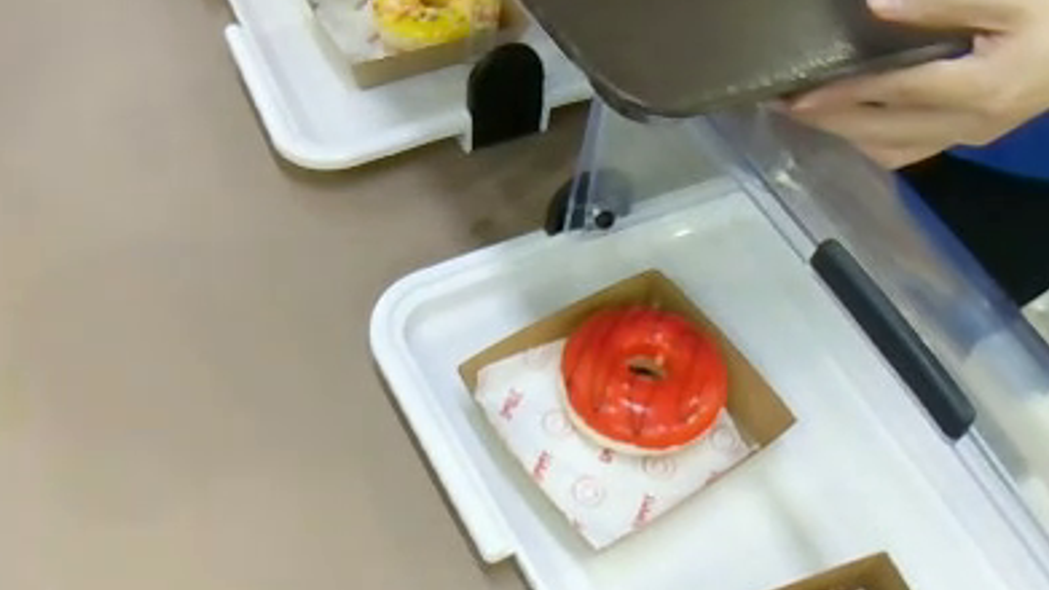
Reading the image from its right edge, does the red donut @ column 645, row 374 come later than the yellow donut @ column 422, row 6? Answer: no
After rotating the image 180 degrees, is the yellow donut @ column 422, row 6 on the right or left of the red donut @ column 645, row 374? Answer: right
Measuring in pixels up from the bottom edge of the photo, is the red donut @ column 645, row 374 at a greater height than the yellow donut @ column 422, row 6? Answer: no
